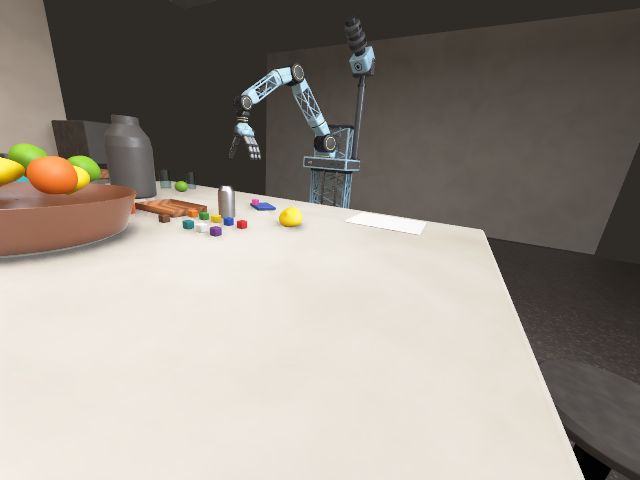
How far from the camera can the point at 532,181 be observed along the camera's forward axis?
4255 mm

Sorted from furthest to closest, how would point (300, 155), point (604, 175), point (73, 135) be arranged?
1. point (300, 155)
2. point (604, 175)
3. point (73, 135)

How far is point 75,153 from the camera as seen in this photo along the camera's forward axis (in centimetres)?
271.2

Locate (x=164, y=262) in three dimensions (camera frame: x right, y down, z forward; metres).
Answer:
(-0.401, 0.058, 0.679)

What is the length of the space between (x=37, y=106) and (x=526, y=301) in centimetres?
527.1

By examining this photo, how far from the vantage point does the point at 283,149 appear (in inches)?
243.52

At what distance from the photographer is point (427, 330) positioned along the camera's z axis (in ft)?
1.572

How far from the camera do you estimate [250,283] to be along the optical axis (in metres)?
0.603

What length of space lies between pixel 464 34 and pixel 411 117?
1.365 metres

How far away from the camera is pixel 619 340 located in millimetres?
1959

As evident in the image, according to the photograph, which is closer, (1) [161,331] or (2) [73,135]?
(1) [161,331]

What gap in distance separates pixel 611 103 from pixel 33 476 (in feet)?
19.368

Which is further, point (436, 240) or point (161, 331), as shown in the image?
point (436, 240)

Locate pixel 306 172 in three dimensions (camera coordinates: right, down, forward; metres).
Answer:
(-0.310, -1.552, 6.054)

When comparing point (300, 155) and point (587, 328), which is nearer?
point (587, 328)

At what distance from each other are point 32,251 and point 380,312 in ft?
2.752

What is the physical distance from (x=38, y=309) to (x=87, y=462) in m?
0.356

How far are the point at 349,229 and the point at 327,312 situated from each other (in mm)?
664

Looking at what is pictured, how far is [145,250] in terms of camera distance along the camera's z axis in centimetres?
74.8

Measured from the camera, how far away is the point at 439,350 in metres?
0.429

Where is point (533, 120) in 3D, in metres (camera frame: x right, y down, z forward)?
(3.306, -1.850, 4.076)

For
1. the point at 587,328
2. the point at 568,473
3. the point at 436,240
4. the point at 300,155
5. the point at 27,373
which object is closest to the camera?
the point at 568,473

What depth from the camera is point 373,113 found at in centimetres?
510.3
